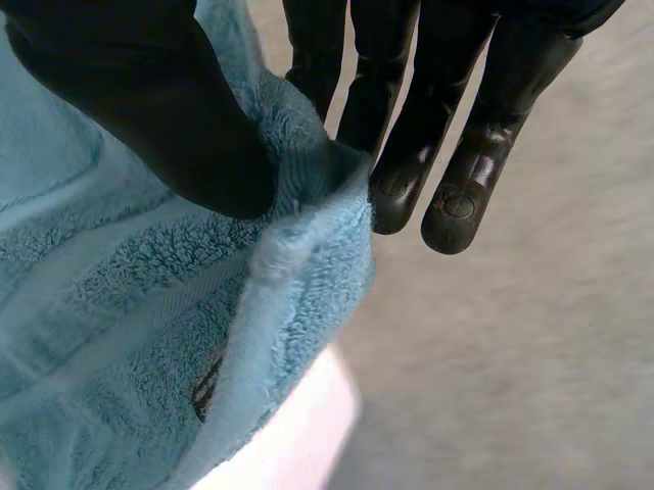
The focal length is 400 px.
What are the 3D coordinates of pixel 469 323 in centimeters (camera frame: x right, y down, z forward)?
(26.0, 14.5, 71.6)

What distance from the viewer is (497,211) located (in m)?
0.67

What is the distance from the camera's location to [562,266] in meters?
0.66

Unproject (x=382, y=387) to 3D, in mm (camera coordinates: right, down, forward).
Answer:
(117, 288, 794)

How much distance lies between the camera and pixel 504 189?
0.66 metres

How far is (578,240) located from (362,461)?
598 millimetres

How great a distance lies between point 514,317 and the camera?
69.1 centimetres

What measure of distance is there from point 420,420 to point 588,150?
56.0 centimetres

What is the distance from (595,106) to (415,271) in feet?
1.24

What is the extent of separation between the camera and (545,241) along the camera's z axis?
0.66 m

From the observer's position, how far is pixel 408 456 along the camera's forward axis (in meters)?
0.80

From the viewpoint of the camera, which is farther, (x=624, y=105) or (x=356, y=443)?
(x=356, y=443)

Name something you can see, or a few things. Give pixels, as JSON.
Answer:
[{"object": "flat woven band", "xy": [142, 322]}]

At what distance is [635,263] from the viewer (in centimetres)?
63.1

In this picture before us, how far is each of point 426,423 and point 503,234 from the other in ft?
1.29

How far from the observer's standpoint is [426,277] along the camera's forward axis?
726 mm
